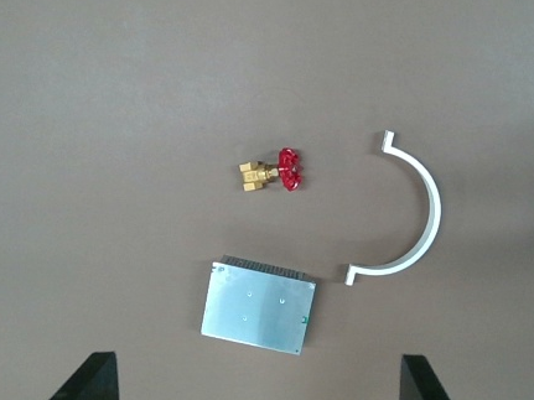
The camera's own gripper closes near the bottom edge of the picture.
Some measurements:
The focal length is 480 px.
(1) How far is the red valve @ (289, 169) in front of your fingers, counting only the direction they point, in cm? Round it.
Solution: Something like 41 centimeters.
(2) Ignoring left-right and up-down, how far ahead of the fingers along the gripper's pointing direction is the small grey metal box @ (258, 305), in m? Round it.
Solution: Around 0.43 meters to go.
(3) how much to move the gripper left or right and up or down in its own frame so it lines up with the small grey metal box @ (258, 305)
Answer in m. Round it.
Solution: The gripper should go 0.03 meters left and 0.11 meters down.
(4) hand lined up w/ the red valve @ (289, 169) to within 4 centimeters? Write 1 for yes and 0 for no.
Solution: 0
